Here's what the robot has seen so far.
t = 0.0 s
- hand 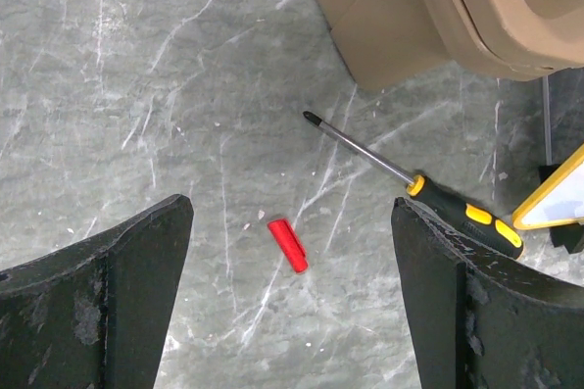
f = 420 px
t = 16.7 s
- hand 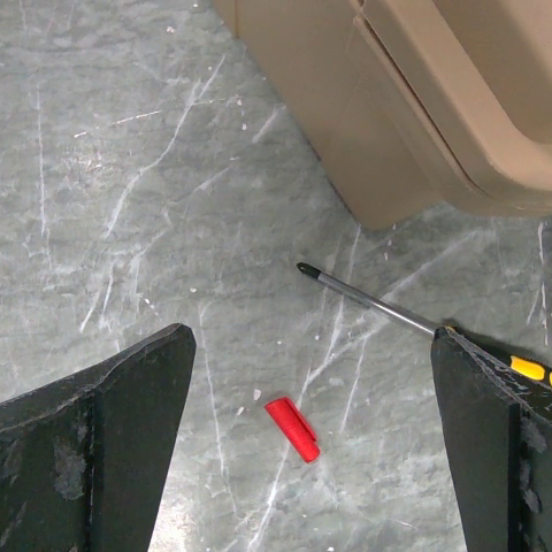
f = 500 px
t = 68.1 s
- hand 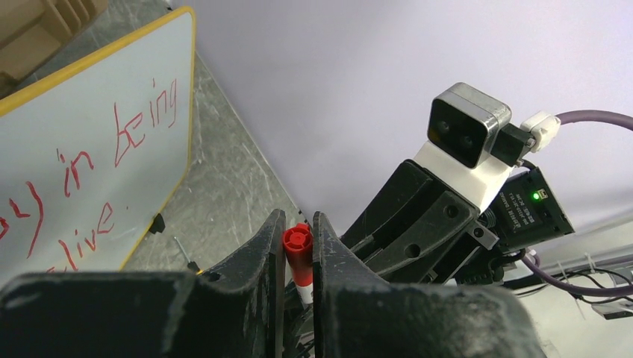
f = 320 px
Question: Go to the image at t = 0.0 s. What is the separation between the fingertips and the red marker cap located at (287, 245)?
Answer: It measures 6.2 in.

